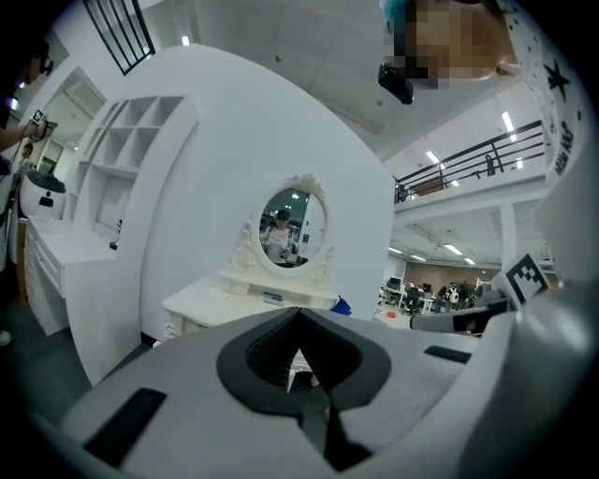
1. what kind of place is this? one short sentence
It's a large indoor office or lab-like space with white furniture and an upper level with railings.
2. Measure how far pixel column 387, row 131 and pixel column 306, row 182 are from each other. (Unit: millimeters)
5458 mm
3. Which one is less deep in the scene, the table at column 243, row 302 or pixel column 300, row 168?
The table at column 243, row 302
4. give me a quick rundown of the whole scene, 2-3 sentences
A wide fisheye view shows a white vanity with an ornate oval mirror against a white partition, with the gripper in the foreground. On the left is a white shelving unit with open cubbies and a desk-like section. On the right the room opens into a large work area with chairs and desks, and a railed upper level above it.
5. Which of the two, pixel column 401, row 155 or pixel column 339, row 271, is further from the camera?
Pixel column 401, row 155
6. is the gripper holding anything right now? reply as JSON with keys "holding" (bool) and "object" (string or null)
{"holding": false, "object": null}
